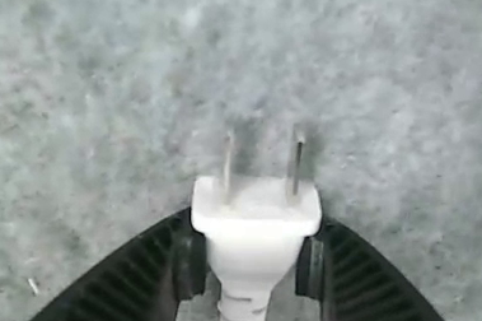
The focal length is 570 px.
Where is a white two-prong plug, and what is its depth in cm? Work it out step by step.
Location: (254, 219)
Opposite edges: (208, 248), (320, 220)
Apparent size = sqrt((320 - 208)^2 + (248 - 220)^2) = 115 px
Real size ≈ 2.2 cm
Distance from the camera = focal length * real size / apparent size = 570 * 2.2 / 115 = 10.9 cm
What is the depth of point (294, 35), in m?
0.104
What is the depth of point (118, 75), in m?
0.107
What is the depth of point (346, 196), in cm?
12.0
